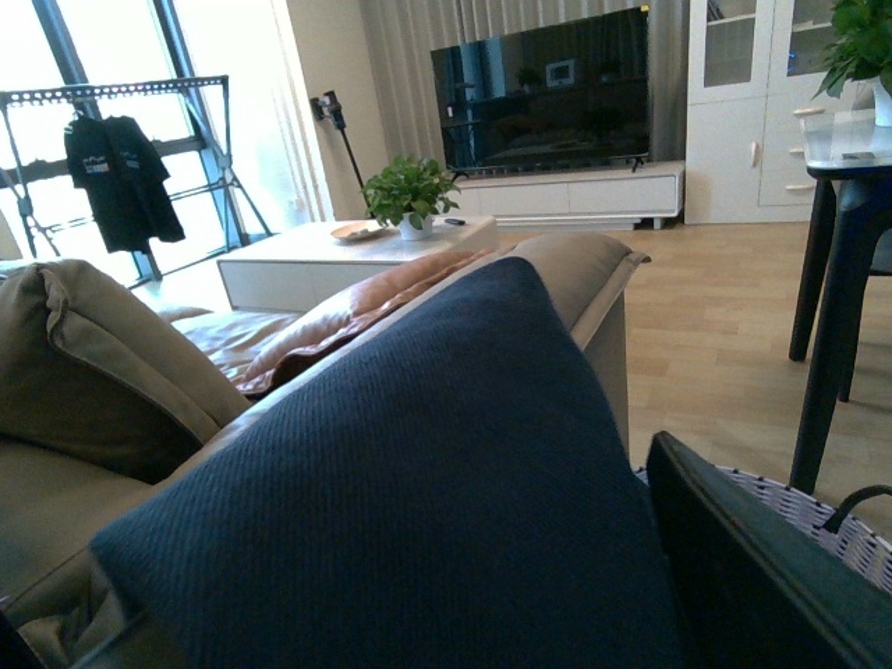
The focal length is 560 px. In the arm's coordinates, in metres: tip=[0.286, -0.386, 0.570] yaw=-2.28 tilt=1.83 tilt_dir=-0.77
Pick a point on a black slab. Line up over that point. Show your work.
Black slab: pixel (737, 572)
Where the gripper would land: (501, 443)
Offset right in the image ≈ 0.026 m
Offset up in the image ≈ -0.032 m
Image right, in the arm's axes = (cos(yaw), sin(yaw)) = (cos(-2.28), sin(-2.28)) = (-0.651, -0.759)
Image up, in the arm's axes = (-sin(yaw), cos(yaw)) = (0.759, -0.651)
Move = offset right × image right + offset up × image up = 0.026 × (-0.651, -0.759) + (-0.032) × (0.759, -0.651) = (-0.041, 0.001) m
Goal = tip + move = (0.286, -0.386) + (-0.041, 0.001) = (0.245, -0.385) m
Length of the move = √((-0.041)² + 0.001²) = 0.041 m
Lined up to begin with (within 0.02 m)? 0.041 ≥ 0.02, so no
